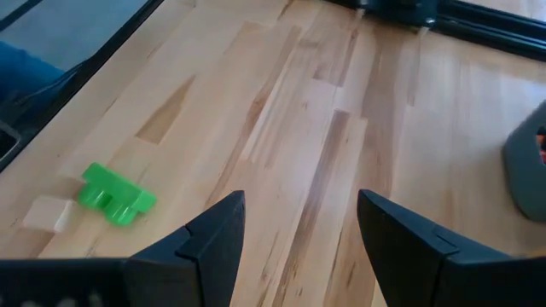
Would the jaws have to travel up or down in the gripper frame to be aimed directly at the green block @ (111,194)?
It's down in the gripper's frame.

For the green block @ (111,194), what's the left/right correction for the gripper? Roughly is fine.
Close to 17 centimeters to the left.

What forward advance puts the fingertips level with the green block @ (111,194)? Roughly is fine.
13 centimeters.

